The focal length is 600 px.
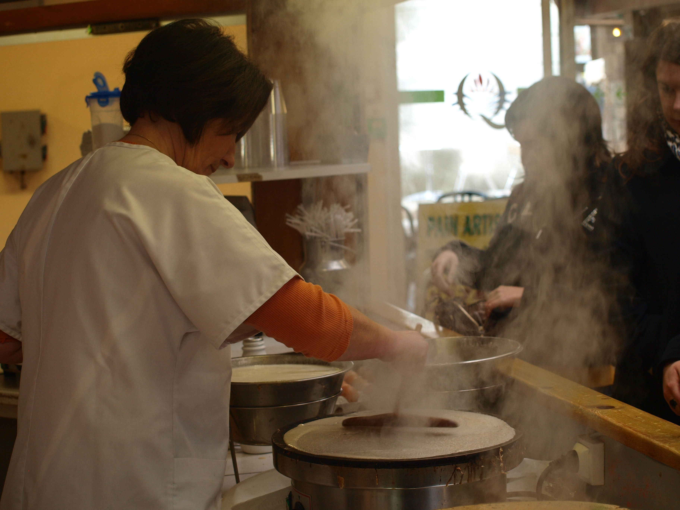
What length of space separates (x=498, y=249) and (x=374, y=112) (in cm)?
219

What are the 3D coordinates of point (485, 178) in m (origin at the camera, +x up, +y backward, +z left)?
(0.90, -7.06, -1.72)

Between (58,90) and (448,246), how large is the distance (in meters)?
2.51

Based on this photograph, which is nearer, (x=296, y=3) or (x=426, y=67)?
(x=296, y=3)

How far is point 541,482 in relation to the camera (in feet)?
3.73

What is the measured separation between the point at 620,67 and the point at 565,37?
1.69 ft

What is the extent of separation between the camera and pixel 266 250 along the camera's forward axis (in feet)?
2.85

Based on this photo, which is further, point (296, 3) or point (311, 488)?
point (296, 3)

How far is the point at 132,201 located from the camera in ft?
2.88

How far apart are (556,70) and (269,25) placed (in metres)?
3.17

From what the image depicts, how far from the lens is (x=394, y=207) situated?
172 inches

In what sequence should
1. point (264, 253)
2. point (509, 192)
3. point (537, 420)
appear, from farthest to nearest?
1. point (509, 192)
2. point (537, 420)
3. point (264, 253)

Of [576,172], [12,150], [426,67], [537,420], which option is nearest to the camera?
[537,420]

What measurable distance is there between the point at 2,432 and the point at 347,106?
1831 millimetres

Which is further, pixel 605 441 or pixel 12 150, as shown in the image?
pixel 12 150

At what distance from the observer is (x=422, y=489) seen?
880 millimetres

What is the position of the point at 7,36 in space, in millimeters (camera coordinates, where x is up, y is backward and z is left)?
(1078, -2951, 1640)

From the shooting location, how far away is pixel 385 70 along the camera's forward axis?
4.49 meters

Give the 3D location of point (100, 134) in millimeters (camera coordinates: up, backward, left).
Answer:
(439, -2172, 871)

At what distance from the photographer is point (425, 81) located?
4703mm

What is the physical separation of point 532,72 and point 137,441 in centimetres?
472

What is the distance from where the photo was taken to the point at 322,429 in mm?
1107

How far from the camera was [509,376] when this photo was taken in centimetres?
130
